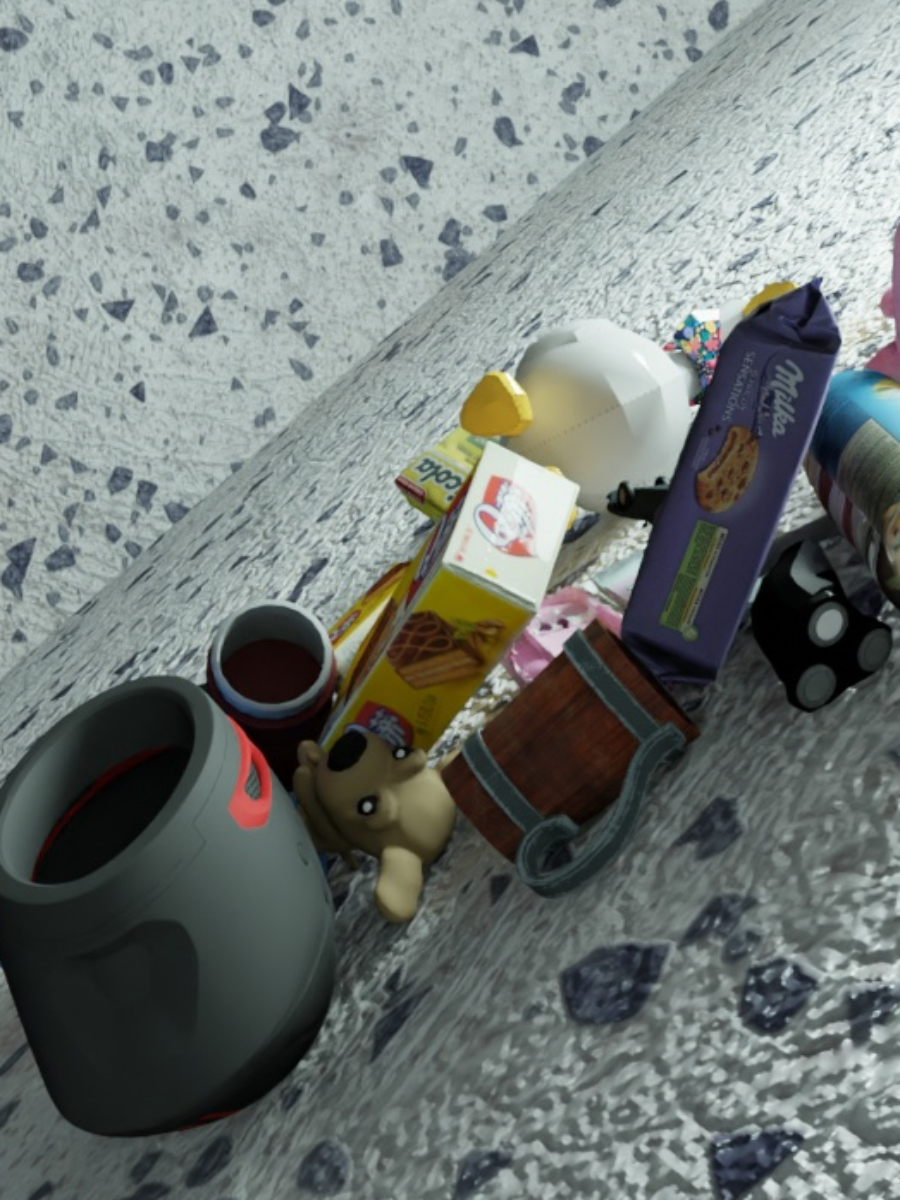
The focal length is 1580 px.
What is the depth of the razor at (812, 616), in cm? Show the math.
Edge pixels: (776, 555), (874, 674)
Physical span across the view ≈ 7.5 cm
Span in the image = √((874 - 776)² + (674 - 555)²) = 154 px
Distance = focal length × physical span / span in the image = 1580 × 7.5 / 154 = 76.9 cm
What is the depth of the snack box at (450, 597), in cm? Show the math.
Edge pixels: (546, 467), (385, 743)
Physical span across the view ≈ 19.5 cm
Span in the image = √((546 - 385)² + (743 - 467)²) = 320 px
Distance = focal length × physical span / span in the image = 1580 × 19.5 / 320 = 96.3 cm
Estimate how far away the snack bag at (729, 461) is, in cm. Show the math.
Edge pixels: (813, 282), (664, 681)
Physical span across the view ≈ 21.3 cm
Span in the image = √((813 - 664)² + (681 - 282)²) = 426 px
Distance = focal length × physical span / span in the image = 1580 × 21.3 / 426 = 79.0 cm
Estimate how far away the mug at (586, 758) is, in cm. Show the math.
Edge pixels: (494, 848), (660, 684)
Physical span across the view ≈ 11.6 cm
Span in the image = √((660 - 494)² + (848 - 684)²) = 233 px
Distance = focal length × physical span / span in the image = 1580 × 11.6 / 233 = 78.7 cm
